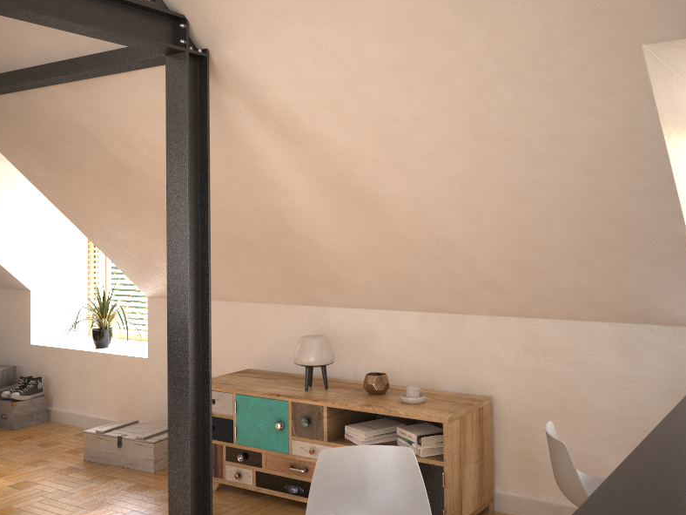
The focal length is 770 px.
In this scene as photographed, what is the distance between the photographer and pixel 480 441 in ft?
13.9

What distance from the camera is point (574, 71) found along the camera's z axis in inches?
110

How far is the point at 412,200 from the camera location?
3.76 metres

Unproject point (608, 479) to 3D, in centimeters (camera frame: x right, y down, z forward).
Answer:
(69, 58, 206)

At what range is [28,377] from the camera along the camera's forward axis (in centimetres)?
653

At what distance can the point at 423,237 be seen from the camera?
3.98m

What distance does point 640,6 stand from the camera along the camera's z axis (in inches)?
97.5

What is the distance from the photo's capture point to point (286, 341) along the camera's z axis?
5176 millimetres

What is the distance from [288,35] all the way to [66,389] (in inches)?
173

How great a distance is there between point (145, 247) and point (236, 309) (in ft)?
2.49

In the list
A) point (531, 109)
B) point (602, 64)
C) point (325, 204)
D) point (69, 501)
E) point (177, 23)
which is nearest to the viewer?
point (602, 64)

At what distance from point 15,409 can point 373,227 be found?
3.81 meters

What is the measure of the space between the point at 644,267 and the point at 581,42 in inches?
52.0

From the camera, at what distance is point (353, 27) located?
2971 mm

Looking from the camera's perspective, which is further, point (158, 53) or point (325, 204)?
point (325, 204)

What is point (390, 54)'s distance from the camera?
119 inches

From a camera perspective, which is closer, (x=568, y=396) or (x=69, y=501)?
(x=568, y=396)

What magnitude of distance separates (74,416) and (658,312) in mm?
4659

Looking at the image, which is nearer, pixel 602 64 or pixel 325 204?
pixel 602 64

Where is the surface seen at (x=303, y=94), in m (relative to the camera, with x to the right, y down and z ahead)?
(-0.18, -0.73, 3.40)

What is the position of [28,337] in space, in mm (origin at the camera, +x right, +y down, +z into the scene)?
(-2729, 691, 6728)

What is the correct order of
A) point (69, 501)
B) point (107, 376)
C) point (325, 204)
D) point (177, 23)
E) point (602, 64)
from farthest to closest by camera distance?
point (107, 376) > point (69, 501) > point (325, 204) > point (177, 23) > point (602, 64)

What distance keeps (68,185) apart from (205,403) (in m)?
2.14
